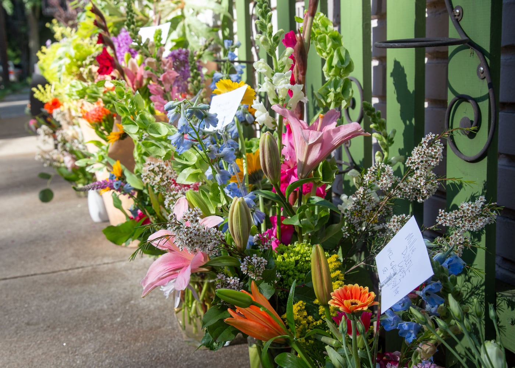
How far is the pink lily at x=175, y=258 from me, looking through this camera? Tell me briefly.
The camera sees the pink lily at x=175, y=258 at a depth of 1.001 m.
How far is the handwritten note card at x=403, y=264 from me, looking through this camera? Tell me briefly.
The camera sees the handwritten note card at x=403, y=264 at a depth of 0.836 m.
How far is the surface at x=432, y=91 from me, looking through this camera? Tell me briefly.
The camera sees the surface at x=432, y=91 at a depth of 1.225 m.
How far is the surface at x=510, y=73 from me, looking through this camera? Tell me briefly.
The camera sees the surface at x=510, y=73 at a depth of 1.078 m.
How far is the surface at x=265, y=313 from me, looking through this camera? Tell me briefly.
The camera sees the surface at x=265, y=313 at a depth of 0.916 m.
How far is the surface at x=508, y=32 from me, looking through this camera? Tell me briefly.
The camera sees the surface at x=508, y=32 at a depth of 1.073 m.
